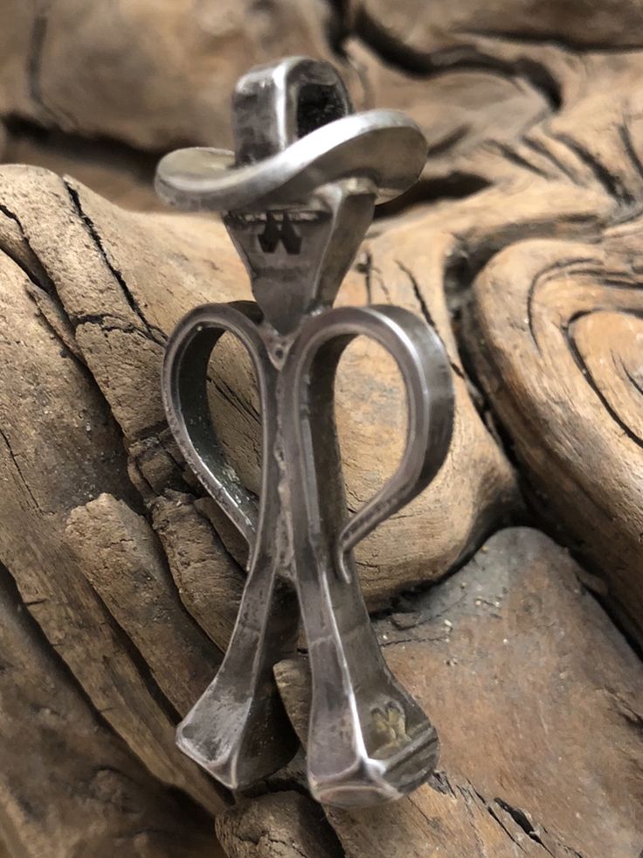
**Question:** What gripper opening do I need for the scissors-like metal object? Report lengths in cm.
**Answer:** The width across the scissors-like metal object works out to 1.9cm.

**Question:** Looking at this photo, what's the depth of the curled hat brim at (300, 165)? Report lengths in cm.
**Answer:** The range from the camera to the curled hat brim at (300, 165) is 7.4cm.

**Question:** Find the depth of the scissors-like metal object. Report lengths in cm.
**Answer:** In this image, the depth of the scissors-like metal object is roughly 8.2cm.

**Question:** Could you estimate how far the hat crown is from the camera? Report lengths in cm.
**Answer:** The hat crown sits 7.8cm from the camera.

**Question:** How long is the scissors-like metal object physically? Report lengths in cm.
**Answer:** The longest measurement of the scissors-like metal object is around 5.1cm.

